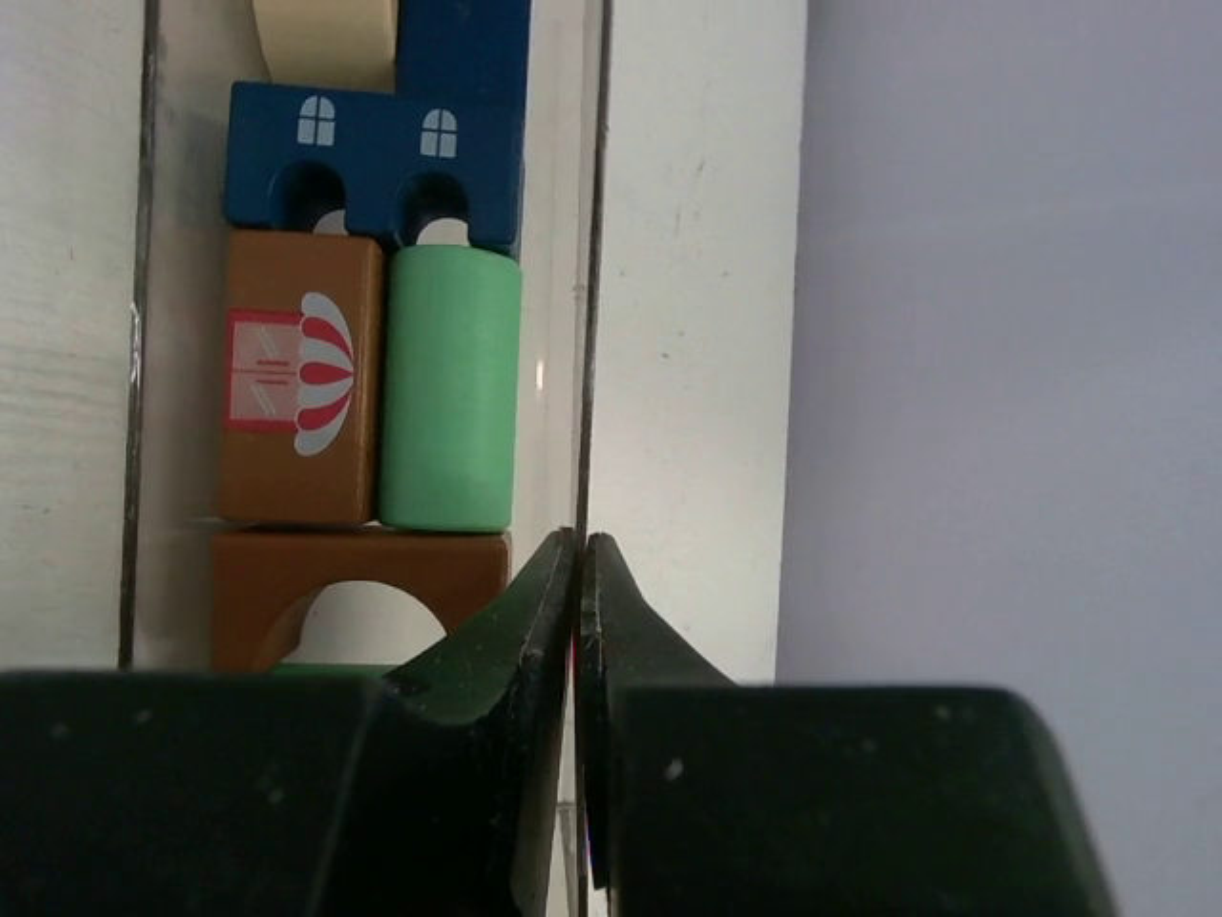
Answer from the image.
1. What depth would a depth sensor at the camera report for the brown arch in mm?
151 millimeters
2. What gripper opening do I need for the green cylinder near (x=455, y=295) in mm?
28 millimeters
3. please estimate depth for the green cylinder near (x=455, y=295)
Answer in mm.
155 millimeters
